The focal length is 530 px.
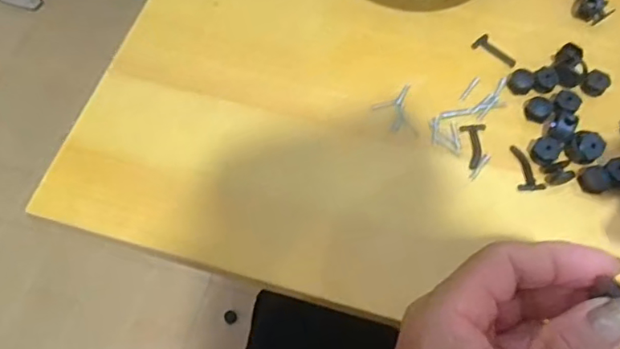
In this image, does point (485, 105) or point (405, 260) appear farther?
point (485, 105)

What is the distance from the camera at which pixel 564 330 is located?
18.3 centimetres

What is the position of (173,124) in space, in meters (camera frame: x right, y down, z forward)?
(-0.077, -0.028, 0.298)

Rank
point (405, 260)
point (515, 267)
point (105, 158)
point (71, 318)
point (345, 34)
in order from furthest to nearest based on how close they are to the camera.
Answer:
point (71, 318) > point (345, 34) > point (105, 158) > point (405, 260) > point (515, 267)

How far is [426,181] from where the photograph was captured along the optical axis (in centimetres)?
28.0

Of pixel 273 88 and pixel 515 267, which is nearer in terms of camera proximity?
pixel 515 267

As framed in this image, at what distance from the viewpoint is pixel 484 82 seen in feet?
1.010

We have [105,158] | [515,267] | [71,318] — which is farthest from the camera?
[71,318]

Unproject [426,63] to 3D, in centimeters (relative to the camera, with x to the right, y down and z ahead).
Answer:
(7.0, -6.6, 31.5)

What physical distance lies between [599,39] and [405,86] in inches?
5.14

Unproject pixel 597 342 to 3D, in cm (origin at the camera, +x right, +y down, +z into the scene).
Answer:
(9.7, 5.7, 17.9)

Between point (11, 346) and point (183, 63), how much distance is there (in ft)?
2.113

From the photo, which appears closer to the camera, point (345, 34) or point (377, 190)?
point (377, 190)

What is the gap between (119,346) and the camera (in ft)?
2.448

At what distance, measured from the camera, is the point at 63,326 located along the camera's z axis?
2.503 feet

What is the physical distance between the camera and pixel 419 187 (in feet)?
0.914

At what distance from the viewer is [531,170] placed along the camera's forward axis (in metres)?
0.282

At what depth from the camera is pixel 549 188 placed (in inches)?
10.88

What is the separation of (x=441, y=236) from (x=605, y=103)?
0.430 feet

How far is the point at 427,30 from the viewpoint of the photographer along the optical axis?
328 mm

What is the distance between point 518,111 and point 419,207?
86 mm

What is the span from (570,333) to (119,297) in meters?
0.722

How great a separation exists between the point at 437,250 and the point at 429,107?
84 millimetres
